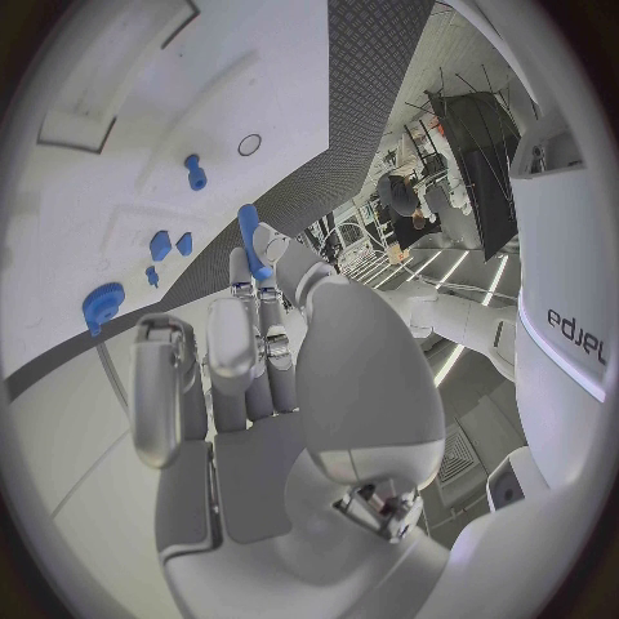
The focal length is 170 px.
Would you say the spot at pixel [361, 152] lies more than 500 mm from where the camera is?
No
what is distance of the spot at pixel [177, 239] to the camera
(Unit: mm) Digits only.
168
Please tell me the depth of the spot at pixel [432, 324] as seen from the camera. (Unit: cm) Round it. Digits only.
36
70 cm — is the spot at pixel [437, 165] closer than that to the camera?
No
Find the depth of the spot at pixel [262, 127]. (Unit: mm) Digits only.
113
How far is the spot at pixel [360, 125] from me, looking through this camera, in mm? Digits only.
183
